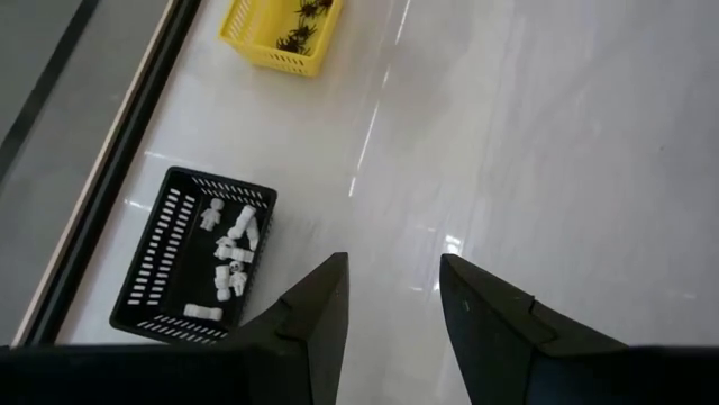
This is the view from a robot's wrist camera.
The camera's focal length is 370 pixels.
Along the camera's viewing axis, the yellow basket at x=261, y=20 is 445 mm out.
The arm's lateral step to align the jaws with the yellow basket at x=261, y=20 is 137 mm left.
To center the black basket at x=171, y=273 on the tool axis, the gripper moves 209 mm left and 138 mm down.
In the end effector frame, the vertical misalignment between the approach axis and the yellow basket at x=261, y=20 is 117 mm up.
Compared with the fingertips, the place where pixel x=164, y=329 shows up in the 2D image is lower.
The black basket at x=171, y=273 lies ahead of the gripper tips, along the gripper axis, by 230 mm.
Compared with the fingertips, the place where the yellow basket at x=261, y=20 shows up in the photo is higher.
